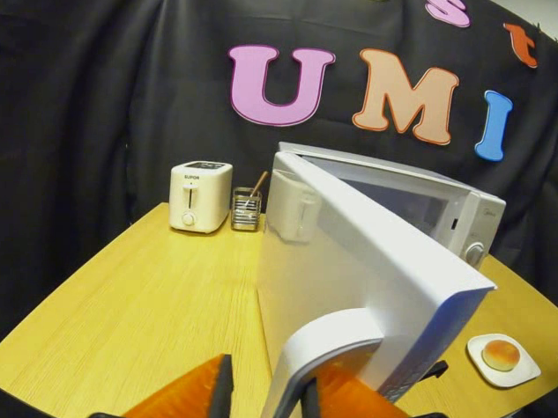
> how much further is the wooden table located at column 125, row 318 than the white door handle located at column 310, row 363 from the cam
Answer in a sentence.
Compared with the white door handle located at column 310, row 363, the wooden table located at column 125, row 318 is farther from the lens by 8.4 in.
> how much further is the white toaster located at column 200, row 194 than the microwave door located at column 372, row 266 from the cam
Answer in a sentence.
Compared with the microwave door located at column 372, row 266, the white toaster located at column 200, row 194 is farther from the lens by 18.1 in.
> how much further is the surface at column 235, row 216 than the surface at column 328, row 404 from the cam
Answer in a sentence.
Compared with the surface at column 328, row 404, the surface at column 235, row 216 is farther from the lens by 24.4 in.
